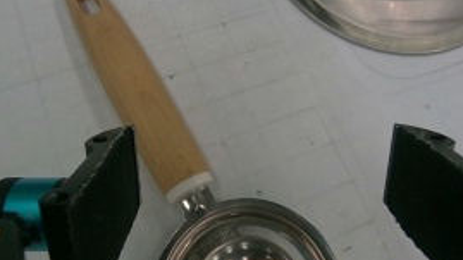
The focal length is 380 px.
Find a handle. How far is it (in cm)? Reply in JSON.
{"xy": [174, 159], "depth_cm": 14.8}
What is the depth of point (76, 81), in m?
0.177
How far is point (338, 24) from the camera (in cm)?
19.6
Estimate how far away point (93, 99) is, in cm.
17.5
